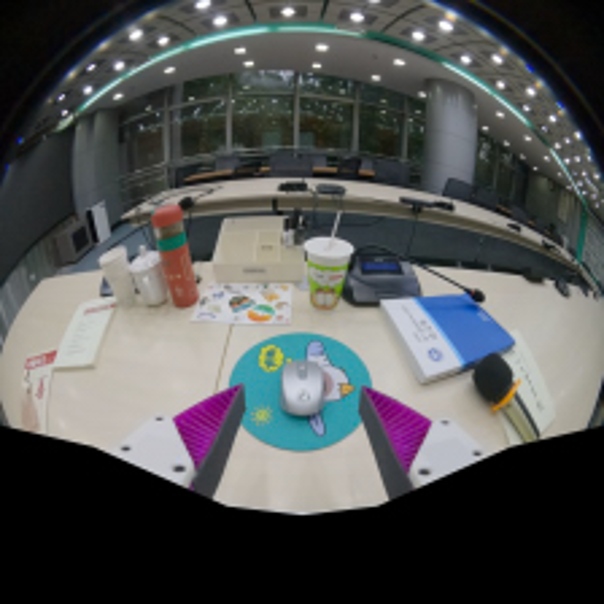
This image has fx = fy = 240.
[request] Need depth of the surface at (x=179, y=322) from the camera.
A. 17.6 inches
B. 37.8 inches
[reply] A.
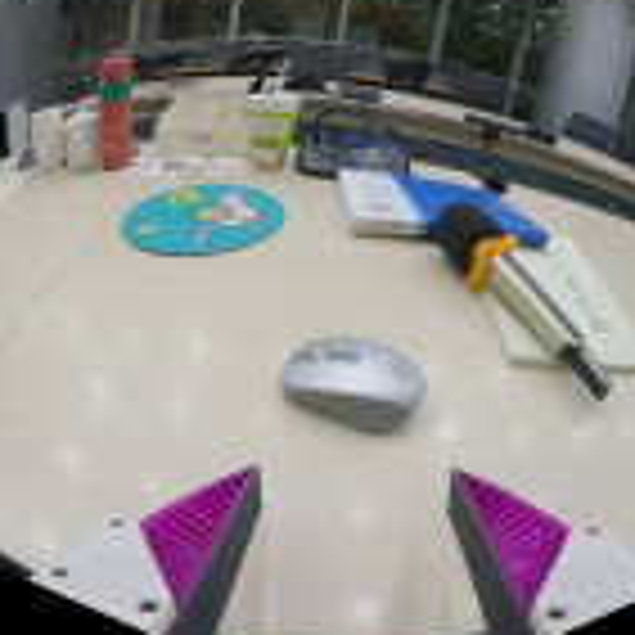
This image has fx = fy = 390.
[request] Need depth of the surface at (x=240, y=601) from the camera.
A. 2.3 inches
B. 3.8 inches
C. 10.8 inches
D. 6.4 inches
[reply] D.
